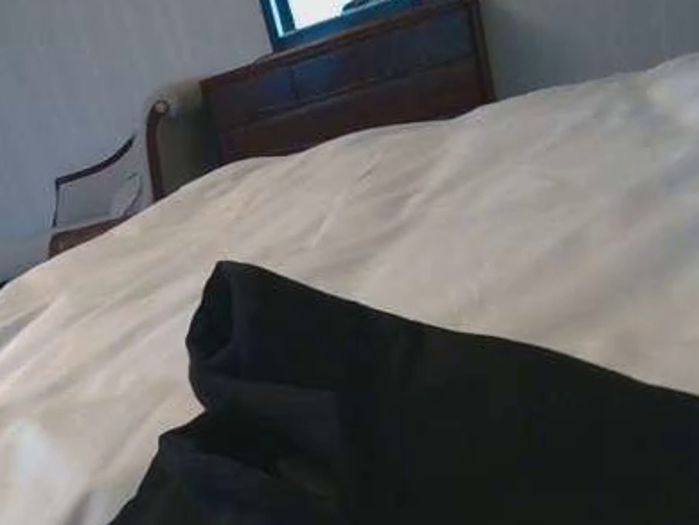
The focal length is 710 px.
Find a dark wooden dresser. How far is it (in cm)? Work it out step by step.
Position in the image: (408, 67)
Endpoints: (212, 122), (486, 47)
Apparent size = √((486 − 212)² + (122 − 47)²) = 284 px
Actual size ≈ 113.5 cm
Depth = focal length × actual size ÷ apparent size = 710 × 113.5 ÷ 284 = 283.8 cm
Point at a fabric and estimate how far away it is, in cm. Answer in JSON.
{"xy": [631, 223], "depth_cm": 48.5}
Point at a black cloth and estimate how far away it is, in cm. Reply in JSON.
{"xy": [672, 507], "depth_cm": 23.3}
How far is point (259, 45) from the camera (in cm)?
332.6
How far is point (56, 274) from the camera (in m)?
0.92
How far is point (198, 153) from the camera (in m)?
3.21
